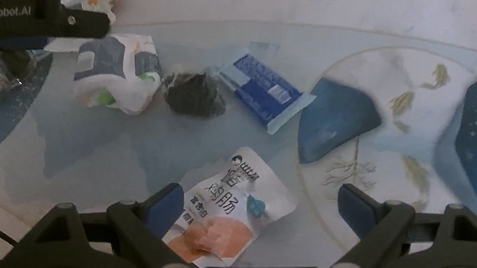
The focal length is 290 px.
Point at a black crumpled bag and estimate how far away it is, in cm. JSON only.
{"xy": [195, 91], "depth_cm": 23.9}
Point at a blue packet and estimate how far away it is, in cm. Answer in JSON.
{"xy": [264, 88], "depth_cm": 25.1}
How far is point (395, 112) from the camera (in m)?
0.242
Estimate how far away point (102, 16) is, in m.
0.178
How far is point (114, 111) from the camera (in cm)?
27.1
